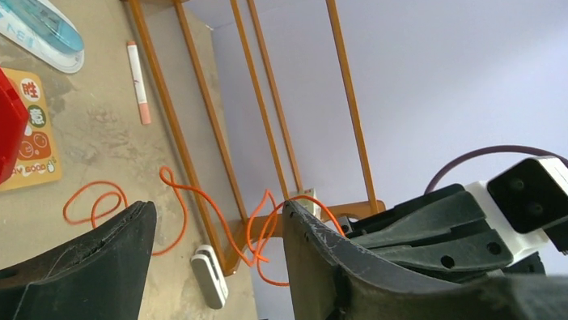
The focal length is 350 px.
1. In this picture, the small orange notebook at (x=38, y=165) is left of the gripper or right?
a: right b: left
b
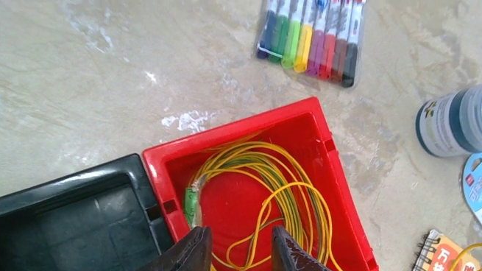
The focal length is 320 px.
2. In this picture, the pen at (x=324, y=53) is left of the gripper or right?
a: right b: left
a
